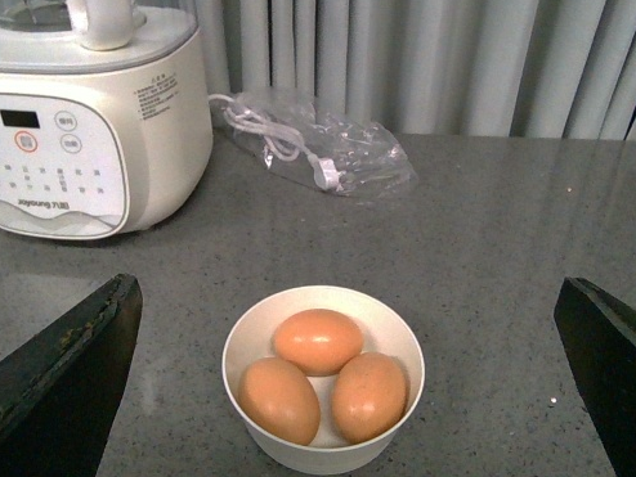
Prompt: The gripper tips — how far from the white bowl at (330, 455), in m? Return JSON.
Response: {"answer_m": 0.200}

